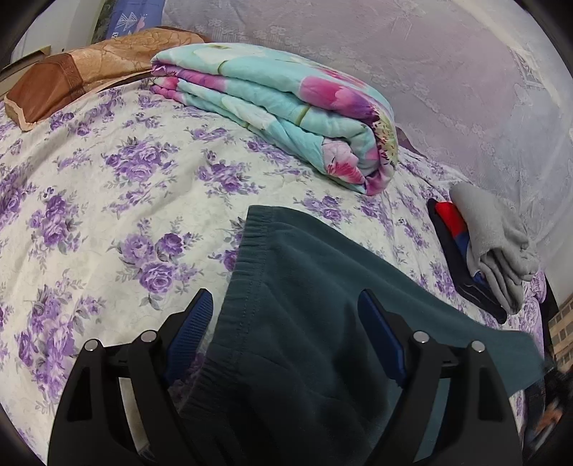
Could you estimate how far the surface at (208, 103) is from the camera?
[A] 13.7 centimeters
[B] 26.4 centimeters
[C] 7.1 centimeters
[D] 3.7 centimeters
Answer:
B
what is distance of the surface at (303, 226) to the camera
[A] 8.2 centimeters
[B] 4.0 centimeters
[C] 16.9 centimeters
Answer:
C
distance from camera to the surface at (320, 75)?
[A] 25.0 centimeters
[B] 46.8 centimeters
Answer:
A
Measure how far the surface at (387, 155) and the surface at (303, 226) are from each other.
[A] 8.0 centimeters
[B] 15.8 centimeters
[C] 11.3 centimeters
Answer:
B
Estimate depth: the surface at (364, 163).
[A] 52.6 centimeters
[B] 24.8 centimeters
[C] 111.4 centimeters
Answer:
B
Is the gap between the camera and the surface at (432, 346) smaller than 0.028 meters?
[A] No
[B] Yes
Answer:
A
